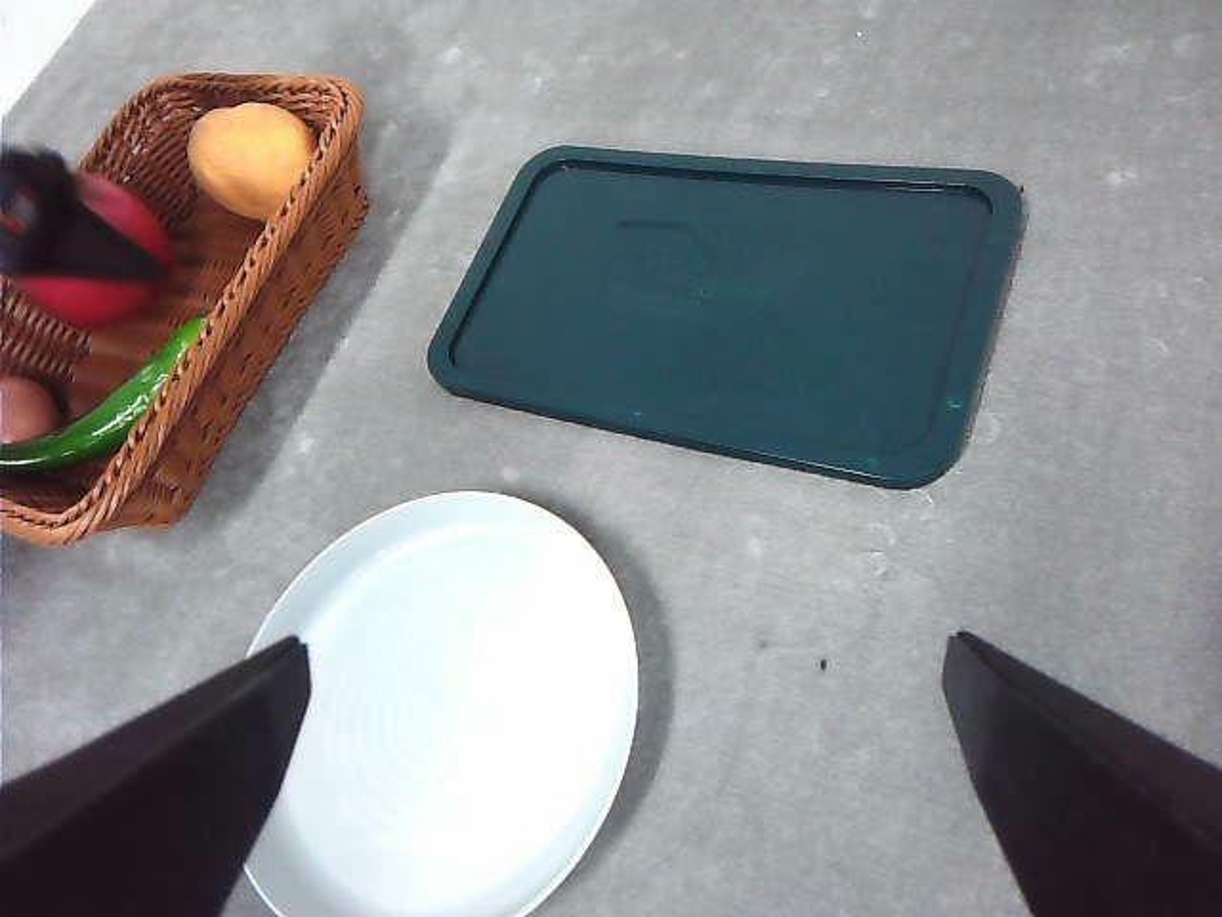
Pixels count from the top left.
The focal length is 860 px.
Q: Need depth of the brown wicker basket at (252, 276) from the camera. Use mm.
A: 431 millimetres
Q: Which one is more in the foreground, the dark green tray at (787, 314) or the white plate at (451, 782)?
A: the white plate
